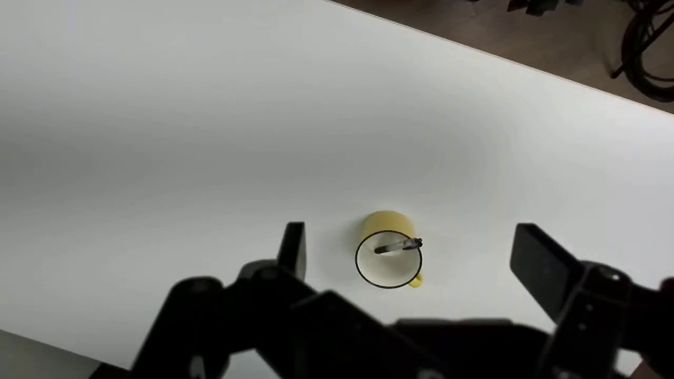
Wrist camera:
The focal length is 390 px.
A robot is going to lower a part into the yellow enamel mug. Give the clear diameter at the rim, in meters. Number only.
0.085
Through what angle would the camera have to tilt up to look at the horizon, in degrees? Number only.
67
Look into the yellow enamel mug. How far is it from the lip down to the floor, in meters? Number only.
0.084
